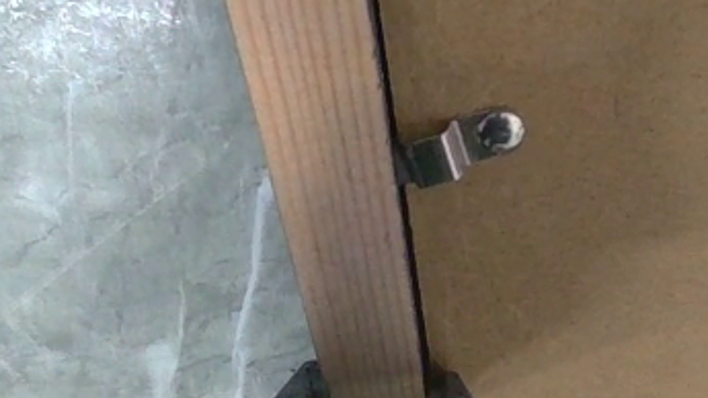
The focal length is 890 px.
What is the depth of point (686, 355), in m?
0.153
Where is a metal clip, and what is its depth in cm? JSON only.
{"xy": [483, 132], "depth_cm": 12.2}
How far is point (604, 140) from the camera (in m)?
0.124
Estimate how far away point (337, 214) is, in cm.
11.9
